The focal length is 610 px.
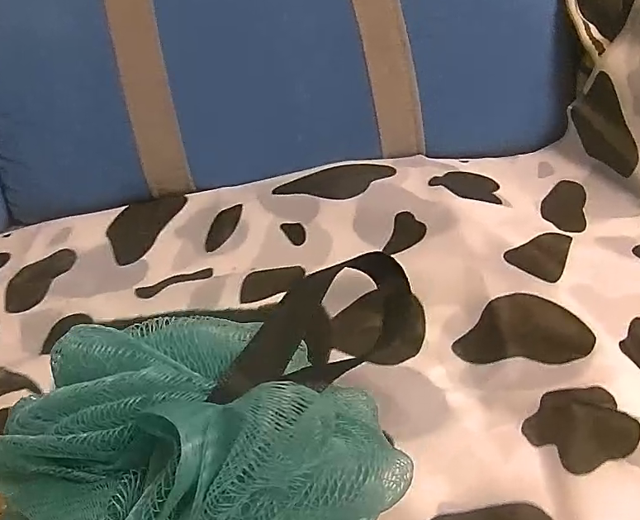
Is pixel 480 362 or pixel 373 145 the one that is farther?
pixel 373 145

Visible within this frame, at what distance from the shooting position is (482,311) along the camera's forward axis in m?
0.37

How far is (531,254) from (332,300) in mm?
145

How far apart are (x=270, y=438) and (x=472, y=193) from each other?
407 mm

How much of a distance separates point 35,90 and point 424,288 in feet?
1.34

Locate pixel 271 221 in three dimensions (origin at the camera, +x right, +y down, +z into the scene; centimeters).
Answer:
(-4.0, -3.2, 51.4)

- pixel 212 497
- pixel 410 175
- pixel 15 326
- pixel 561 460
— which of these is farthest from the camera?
pixel 410 175

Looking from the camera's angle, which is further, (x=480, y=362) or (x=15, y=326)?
(x=15, y=326)

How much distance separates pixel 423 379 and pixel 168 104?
1.151 ft

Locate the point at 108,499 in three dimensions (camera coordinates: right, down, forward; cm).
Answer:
(-3.9, 4.5, 10.5)

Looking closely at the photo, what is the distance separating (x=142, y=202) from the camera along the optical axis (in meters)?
0.58

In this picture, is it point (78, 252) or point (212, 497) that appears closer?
point (212, 497)

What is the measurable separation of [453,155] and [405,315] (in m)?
0.23

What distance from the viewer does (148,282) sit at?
0.49m

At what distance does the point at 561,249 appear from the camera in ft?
1.38

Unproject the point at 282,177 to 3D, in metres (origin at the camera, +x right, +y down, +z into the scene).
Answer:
(-0.033, -0.076, 0.569)

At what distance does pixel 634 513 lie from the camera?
242 mm

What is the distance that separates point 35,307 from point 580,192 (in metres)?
0.47

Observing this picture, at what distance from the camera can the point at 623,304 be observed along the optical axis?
37.6 centimetres

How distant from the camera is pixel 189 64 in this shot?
0.54 m

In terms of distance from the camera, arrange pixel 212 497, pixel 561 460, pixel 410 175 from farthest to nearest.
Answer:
1. pixel 410 175
2. pixel 561 460
3. pixel 212 497

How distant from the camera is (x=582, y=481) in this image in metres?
0.26

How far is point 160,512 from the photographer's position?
0.334 ft
